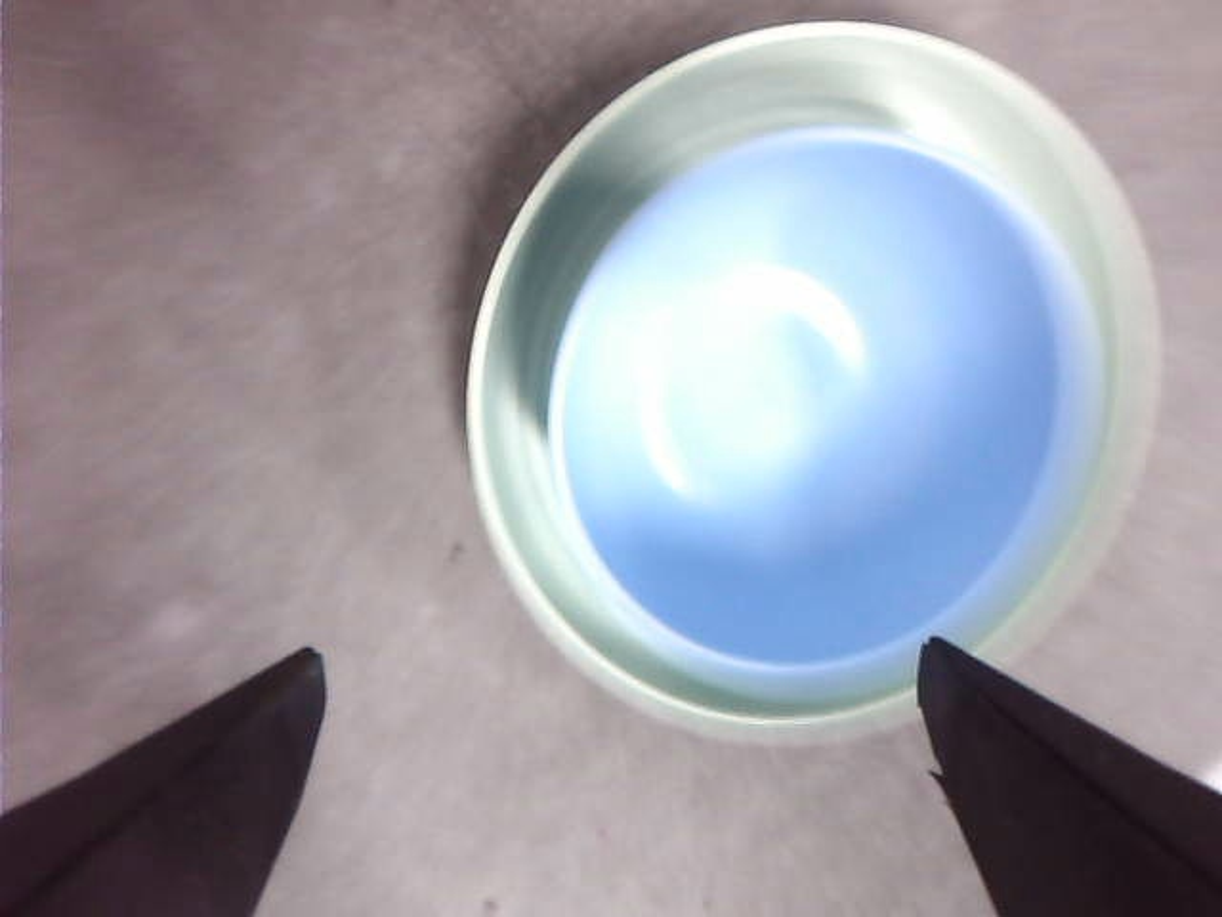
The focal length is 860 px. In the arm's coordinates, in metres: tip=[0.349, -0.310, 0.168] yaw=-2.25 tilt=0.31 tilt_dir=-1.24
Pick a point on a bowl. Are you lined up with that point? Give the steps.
Bowl: pixel (854, 478)
Spot straight below the gripper: (555, 517)
Gap right in the image ≈ 0.091 m
Gap up in the image ≈ 0.009 m
Image right, in the arm's axes = (cos(yaw), sin(yaw)) = (cos(-2.25), sin(-2.25)) = (-0.628, -0.778)
Image up, in the arm's axes = (-sin(yaw), cos(yaw)) = (0.778, -0.628)
Move = gap right · image right + gap up · image up = 0.091 · (-0.628, -0.778) + 0.009 · (0.778, -0.628) = (-0.050, -0.076) m
Goal = tip + move = (0.349, -0.310) + (-0.050, -0.076) = (0.299, -0.386) m
Distance to move = √((-0.050)² + (-0.076)²) = 0.091 m
Lined up (within 0.02 m)? 0.091 ≥ 0.02, so no
